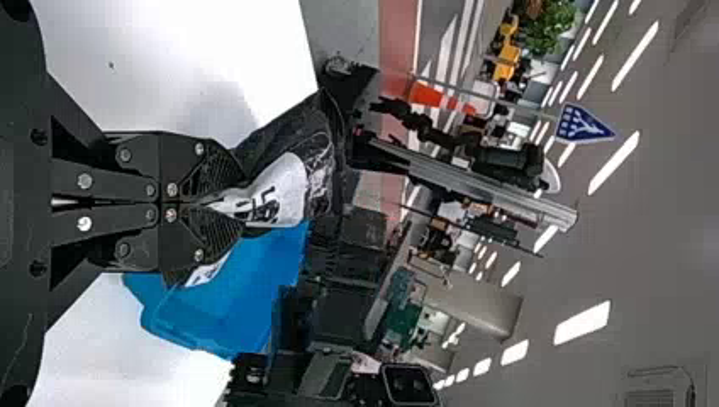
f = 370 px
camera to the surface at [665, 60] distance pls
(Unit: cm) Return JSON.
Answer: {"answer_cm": 481.3}
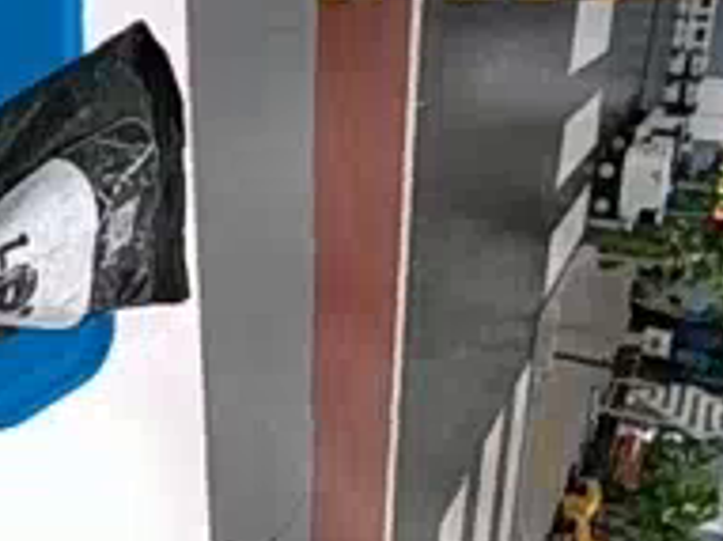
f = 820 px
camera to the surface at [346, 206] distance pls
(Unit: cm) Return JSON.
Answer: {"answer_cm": 295.2}
